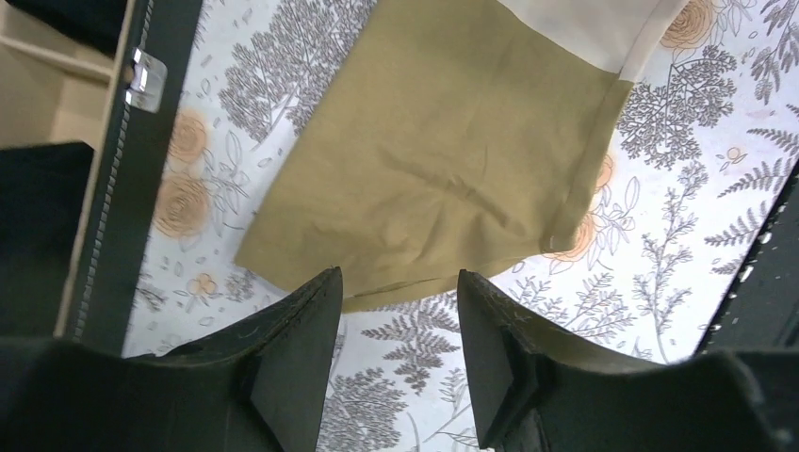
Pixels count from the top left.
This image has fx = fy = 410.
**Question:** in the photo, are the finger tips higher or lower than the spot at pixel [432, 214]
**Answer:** Lower

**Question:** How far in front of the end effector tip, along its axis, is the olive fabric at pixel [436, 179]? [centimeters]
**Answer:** 9.9

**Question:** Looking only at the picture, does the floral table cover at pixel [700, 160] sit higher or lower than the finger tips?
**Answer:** Higher

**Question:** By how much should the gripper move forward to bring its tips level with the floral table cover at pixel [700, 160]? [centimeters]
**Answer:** 11.2

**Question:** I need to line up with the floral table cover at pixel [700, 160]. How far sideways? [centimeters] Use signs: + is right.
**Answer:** 18.8

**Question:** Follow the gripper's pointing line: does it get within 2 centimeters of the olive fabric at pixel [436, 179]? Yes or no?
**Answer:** No

